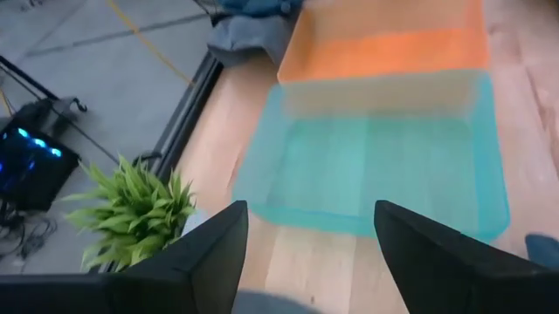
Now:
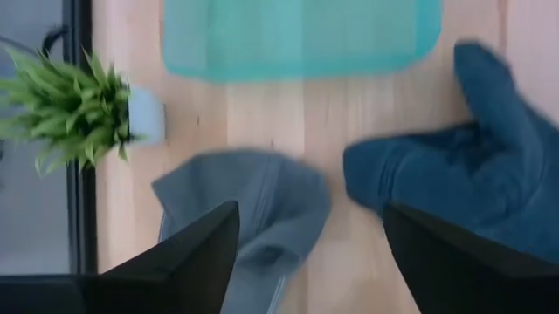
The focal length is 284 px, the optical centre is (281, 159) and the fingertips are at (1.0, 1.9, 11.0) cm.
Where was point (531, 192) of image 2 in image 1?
out of view
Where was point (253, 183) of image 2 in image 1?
out of view
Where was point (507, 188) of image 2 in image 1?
out of view
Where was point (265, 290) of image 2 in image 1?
out of view
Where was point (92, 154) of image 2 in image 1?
[136, 258]
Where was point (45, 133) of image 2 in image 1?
[110, 227]
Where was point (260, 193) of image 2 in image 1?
out of view
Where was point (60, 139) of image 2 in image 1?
[117, 236]
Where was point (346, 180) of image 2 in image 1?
out of view
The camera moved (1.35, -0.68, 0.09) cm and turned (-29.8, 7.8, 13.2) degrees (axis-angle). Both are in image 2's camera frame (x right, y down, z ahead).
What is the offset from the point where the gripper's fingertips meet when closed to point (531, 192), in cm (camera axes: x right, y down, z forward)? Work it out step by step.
Match in image 1: out of view, so can't triangulate
Depth by eye ≈ 19.9 cm
Right of the camera ≈ 17.8 cm
Down from the camera ≈ 2.3 cm
From the fingertips = (right, down, depth) - fingertips = (17.8, 2.3, 19.9) - (1.0, 1.9, 11.0) = (16.8, 0.4, 8.9) cm
Would the fingertips close on that exact spot? no
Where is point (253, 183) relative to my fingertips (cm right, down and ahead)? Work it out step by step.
Match in image 1: out of view, so can't triangulate
Depth by eye ≈ 32.1 cm
Right of the camera = (x - centre x) × depth / focal length = (253 - 281) × 32.1 / 284 = -3.2 cm
Down from the camera = (y - centre y) × depth / focal length = (183 - 159) × 32.1 / 284 = 2.7 cm
From the fingertips = (right, down, depth) - fingertips = (-3.2, 2.7, 32.1) - (1.0, 1.9, 11.0) = (-4.2, 0.8, 21.1) cm
Would the fingertips close on that exact spot? no
